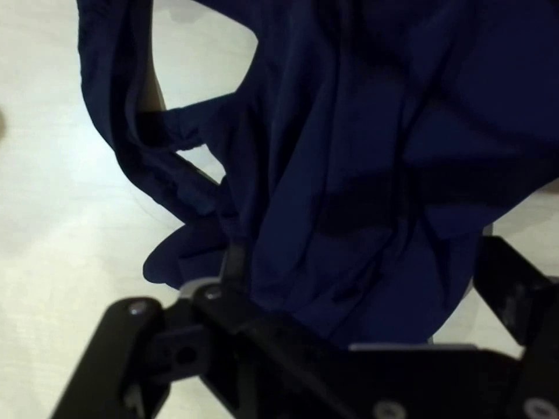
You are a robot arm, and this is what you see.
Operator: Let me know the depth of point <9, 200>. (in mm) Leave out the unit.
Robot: 297
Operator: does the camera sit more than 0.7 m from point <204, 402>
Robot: No.
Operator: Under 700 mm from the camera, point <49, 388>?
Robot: Yes.
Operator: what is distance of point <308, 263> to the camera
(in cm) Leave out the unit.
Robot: 20.7
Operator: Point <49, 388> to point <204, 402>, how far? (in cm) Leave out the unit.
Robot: 12.5
